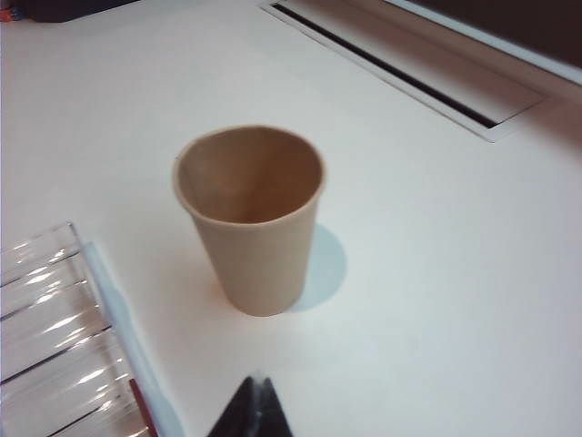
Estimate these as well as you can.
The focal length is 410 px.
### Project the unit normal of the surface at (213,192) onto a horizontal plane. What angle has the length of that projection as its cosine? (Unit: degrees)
5°.

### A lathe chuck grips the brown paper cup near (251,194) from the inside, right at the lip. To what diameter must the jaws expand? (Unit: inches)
2.7 inches.

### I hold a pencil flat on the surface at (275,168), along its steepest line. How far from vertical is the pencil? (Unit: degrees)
8°.

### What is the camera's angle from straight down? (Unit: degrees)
43°.

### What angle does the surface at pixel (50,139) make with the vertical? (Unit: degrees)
90°.

